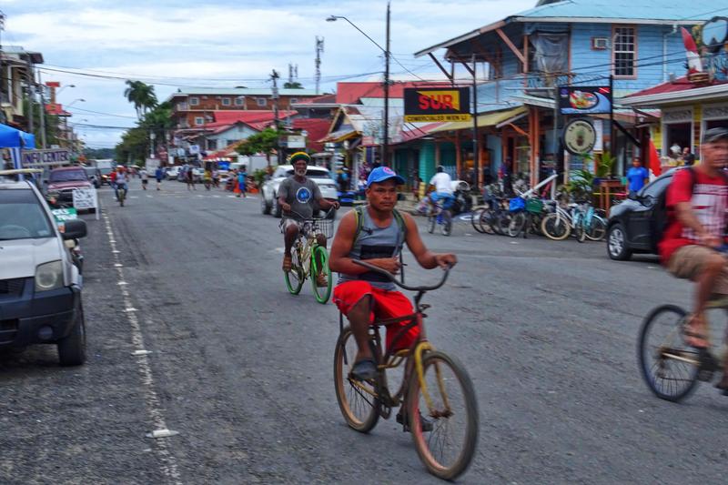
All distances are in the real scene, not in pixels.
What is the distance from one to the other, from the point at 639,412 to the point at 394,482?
2.14 metres

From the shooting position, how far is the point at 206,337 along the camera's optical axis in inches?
359

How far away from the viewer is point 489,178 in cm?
3672

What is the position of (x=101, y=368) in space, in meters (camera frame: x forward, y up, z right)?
(7.77, -1.09, -2.26)

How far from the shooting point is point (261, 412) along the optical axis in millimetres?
6293

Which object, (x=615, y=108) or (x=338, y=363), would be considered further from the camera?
(x=615, y=108)

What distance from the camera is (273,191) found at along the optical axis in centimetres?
3111

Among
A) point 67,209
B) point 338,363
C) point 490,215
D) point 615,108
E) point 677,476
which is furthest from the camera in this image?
point 615,108

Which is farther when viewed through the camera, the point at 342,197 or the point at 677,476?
the point at 342,197

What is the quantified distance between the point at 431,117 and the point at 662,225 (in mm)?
18921

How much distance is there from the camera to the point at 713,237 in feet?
19.6

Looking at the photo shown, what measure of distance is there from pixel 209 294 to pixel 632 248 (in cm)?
846

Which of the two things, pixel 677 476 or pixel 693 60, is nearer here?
pixel 677 476

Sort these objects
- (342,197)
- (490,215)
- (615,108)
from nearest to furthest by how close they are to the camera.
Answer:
(490,215)
(615,108)
(342,197)

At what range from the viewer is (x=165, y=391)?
694 cm

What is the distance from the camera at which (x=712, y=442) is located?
5.46 metres

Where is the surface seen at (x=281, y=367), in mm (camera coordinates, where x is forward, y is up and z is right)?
(7734, -1068, -706)

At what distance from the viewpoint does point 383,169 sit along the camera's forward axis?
5566 millimetres

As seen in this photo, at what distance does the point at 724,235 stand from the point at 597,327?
3191 mm

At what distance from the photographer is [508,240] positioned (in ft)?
72.5

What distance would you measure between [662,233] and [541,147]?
17223mm

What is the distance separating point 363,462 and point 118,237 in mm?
18251

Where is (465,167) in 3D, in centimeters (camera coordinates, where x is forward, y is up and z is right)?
(4019, 332, 452)
